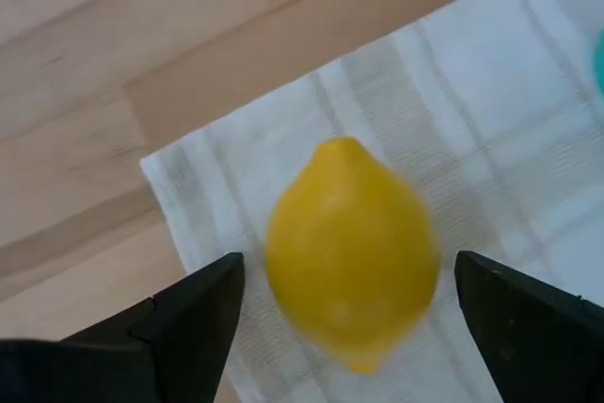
- Which is it for the round yellow toy lemon to reach the cloth near (464, 96): farther from the camera, or closer to it? Return JSON.
- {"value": "farther"}
- Is the end effector's horizontal position to the right of the cloth near (464, 96)? Return JSON.
- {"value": false}
- Getting the cloth near (464, 96) to the round yellow toy lemon means moving it which way on screen, right or left? Return JSON.
- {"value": "left"}
- Image-space vertical direction needed to move the round yellow toy lemon onto the cloth near (464, 96): up or down? Return JSON.
- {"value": "up"}
